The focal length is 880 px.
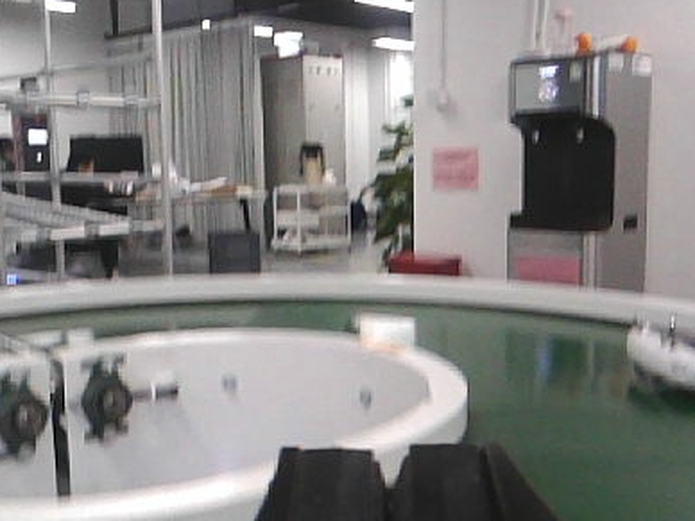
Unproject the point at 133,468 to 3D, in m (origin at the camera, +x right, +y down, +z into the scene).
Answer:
(-0.273, 0.266, 1.145)

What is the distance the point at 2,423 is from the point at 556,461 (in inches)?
24.63

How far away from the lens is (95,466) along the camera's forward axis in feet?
3.68

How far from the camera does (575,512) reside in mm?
678

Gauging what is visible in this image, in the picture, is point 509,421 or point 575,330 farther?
point 575,330

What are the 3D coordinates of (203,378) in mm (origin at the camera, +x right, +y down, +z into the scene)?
(-188, 155, 1165)

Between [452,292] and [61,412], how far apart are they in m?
0.74

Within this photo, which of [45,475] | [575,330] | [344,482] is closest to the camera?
[344,482]

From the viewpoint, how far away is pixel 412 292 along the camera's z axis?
1.63 meters

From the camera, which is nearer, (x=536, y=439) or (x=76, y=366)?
(x=536, y=439)

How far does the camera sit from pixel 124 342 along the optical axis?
1158mm

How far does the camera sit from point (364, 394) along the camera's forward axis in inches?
42.83

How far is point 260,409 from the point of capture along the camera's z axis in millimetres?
1165

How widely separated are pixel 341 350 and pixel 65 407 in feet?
1.12

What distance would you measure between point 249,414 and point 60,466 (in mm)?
236

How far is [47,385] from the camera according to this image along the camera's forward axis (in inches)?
42.54

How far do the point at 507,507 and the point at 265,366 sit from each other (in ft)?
3.52

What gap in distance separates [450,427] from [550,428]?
0.14m

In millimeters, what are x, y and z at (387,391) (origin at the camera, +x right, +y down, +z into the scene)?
(47, 156, 1050)

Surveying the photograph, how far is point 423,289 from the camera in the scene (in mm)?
1619

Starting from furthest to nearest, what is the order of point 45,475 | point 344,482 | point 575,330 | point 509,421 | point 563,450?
point 575,330 > point 45,475 > point 509,421 > point 563,450 > point 344,482

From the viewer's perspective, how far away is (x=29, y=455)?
106.2cm

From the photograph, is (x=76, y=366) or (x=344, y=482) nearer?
(x=344, y=482)
